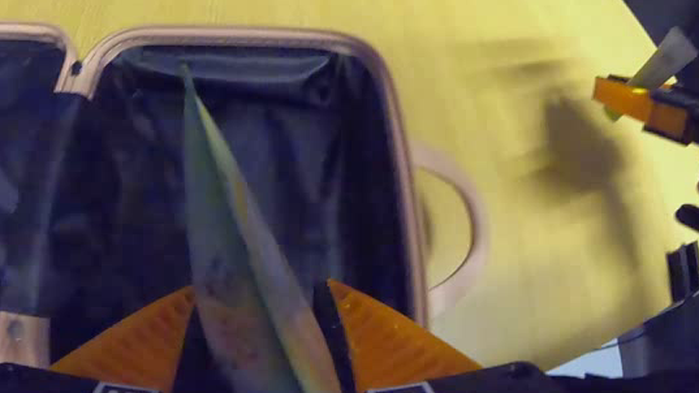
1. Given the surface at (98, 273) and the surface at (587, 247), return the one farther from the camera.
the surface at (587, 247)
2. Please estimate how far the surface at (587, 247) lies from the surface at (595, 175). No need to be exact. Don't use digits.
ninety-nine millimetres
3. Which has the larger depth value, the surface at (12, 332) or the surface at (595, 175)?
the surface at (595, 175)
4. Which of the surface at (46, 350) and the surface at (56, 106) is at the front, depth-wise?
the surface at (46, 350)
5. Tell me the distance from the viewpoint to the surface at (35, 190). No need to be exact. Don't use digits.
two hundred five millimetres
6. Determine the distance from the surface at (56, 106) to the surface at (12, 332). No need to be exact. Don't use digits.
one hundred seventy-six millimetres
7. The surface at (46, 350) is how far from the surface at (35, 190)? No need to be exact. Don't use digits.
one hundred fifteen millimetres
